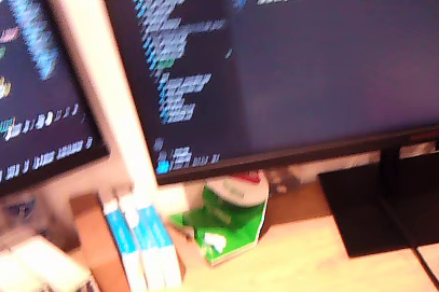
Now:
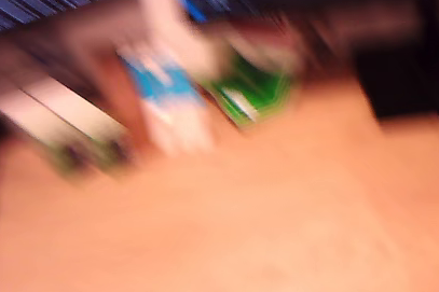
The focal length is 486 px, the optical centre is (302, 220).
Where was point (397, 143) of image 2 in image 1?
[366, 273]
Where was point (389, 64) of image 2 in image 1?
[355, 191]
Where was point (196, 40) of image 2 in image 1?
hidden
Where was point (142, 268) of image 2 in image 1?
out of view
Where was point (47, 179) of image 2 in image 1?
out of view
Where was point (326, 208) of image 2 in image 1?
out of view
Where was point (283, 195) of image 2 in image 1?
out of view
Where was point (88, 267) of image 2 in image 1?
out of view
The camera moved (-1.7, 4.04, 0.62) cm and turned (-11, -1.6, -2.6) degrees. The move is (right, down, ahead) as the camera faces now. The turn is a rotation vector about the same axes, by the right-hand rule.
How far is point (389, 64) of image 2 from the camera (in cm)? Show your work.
Match in image 1: (355, 191)
Lens distortion: small
Without the rotation = (355, 191) rotated by (11, 1.6, 2.6) degrees = (374, 98)
Disparity in y = 98 − 64 = 34 px
Pixels from centre = 98 − 220 = -122 px
Depth = (focal length × move down − pixels from centre × move ahead) ÷ disparity = (486 × 4.04 − (-122) × 0.62) ÷ 34 = (1963.44 − (-75.64)) ÷ 34 = 2039.08 ÷ 34 = 60.0 cm
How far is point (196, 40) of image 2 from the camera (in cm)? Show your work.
Match in image 1: hidden, so can't triangulate
Estimated depth ≈ 58.7 cm
